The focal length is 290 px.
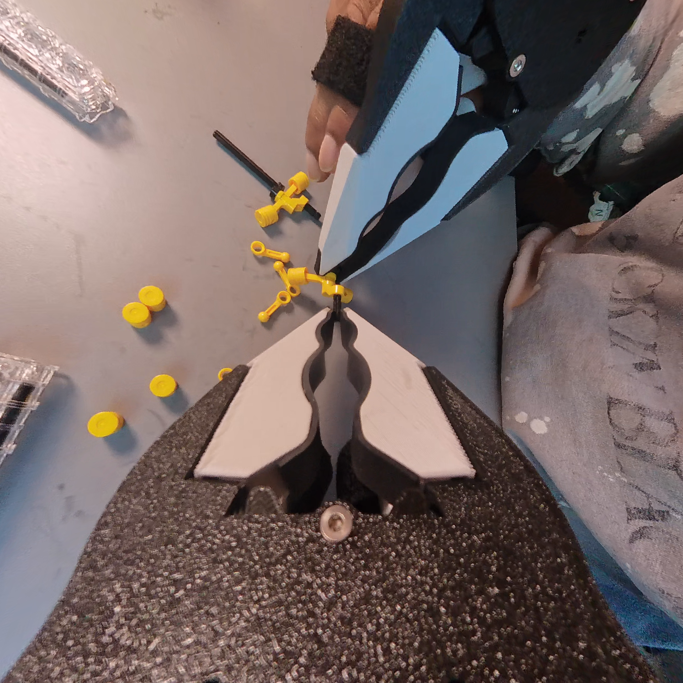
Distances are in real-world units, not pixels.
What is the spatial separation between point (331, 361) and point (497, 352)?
0.150m

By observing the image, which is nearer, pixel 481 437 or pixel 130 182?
pixel 481 437

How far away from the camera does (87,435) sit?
12.0 centimetres

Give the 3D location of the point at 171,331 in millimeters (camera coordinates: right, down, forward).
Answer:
(-84, -5, 141)

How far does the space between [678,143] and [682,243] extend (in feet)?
0.411

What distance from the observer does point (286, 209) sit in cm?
17.7

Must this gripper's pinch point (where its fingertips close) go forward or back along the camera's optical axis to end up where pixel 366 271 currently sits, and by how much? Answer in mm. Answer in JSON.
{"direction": "forward", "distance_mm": 45}

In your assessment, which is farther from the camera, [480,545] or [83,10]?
[83,10]

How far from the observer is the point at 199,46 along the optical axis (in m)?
0.177

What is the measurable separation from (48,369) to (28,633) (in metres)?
0.094

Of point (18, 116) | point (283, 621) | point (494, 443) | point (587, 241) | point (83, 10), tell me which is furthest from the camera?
point (587, 241)

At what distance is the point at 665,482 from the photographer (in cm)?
14.7

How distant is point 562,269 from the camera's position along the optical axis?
0.222 meters

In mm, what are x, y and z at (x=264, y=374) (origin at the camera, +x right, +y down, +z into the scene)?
(-25, 11, 93)

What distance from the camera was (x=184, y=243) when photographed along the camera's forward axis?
0.152m

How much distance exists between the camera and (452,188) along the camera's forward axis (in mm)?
137

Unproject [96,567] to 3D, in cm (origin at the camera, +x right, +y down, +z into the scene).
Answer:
(-4.3, 3.9, 5.0)

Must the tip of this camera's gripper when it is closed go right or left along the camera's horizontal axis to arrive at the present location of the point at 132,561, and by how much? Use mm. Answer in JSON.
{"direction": "left", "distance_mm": 37}

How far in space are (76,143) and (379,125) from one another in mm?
148

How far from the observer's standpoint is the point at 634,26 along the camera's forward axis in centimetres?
19.8

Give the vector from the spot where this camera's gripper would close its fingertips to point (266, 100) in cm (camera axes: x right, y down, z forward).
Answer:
(-5.0, -14.6, 3.8)

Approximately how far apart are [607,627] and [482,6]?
0.152m

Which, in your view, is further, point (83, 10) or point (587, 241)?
point (587, 241)

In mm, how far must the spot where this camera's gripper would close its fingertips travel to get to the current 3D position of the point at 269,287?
47

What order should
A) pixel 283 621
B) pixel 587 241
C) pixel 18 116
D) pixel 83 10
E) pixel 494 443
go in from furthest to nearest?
pixel 587 241, pixel 83 10, pixel 18 116, pixel 494 443, pixel 283 621

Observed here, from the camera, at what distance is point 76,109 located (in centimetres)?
13.5
